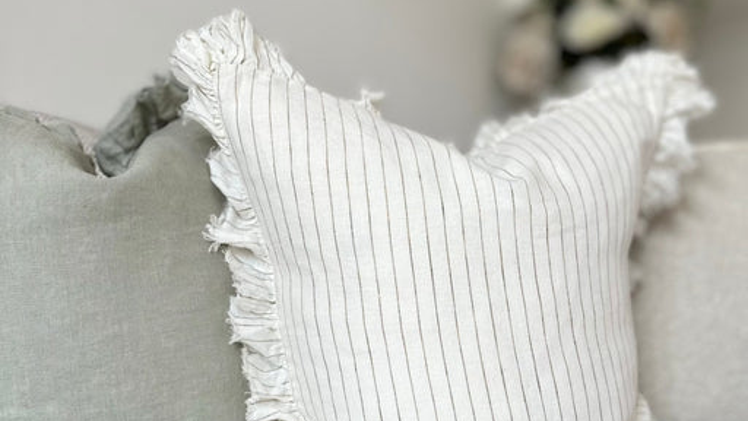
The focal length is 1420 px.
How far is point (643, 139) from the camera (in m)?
1.657
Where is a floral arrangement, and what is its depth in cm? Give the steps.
Location: (576, 25)
Opposite edges: (501, 38), (682, 9)
Size in pixels = sqrt((682 - 501)**2 + (38 - 9)**2) = 183 px
Actual size ~ 36.6 cm
Distance = focal length * actual size / size in pixels = 1420 * 36.6 / 183 = 284.0 cm
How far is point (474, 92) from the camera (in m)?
2.864
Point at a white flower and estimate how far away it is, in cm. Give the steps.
Location: (528, 57)
Opposite edges: (520, 97), (536, 15)
Size in pixels = sqrt((536 - 520)**2 + (97 - 15)**2) = 84 px
Actual size ~ 16.6 cm
Distance = focal length * actual size / size in pixels = 1420 * 16.6 / 84 = 280.6 cm
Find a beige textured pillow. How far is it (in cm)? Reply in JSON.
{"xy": [734, 297], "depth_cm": 187.5}
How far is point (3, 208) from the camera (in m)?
1.384
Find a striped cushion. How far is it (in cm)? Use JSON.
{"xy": [431, 306], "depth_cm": 143.7}
